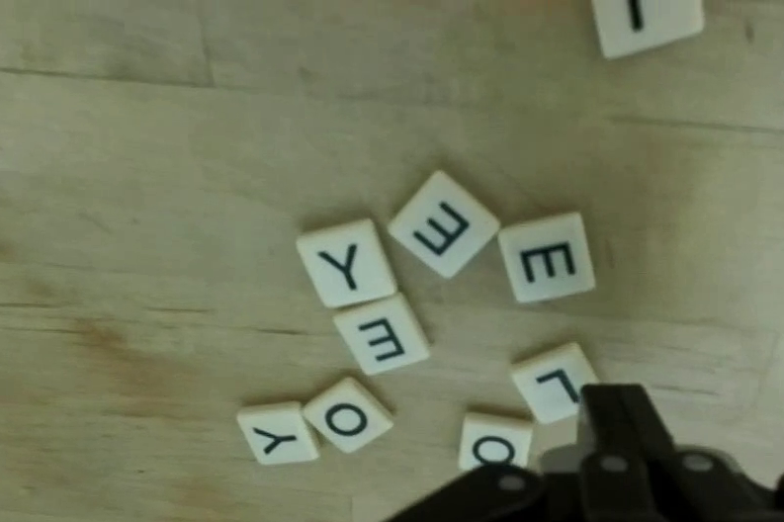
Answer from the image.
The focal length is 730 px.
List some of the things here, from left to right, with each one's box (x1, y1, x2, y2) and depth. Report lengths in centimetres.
- white letter tile: [237, 402, 319, 466], 20.0 cm
- white letter tile: [297, 219, 397, 308], 16.8 cm
- white letter tile: [302, 378, 393, 453], 19.4 cm
- white letter tile: [334, 294, 430, 376], 17.8 cm
- white letter tile: [388, 171, 500, 279], 16.1 cm
- white letter tile: [459, 412, 534, 472], 19.5 cm
- white letter tile: [499, 213, 596, 304], 16.3 cm
- white letter tile: [511, 343, 598, 424], 18.5 cm

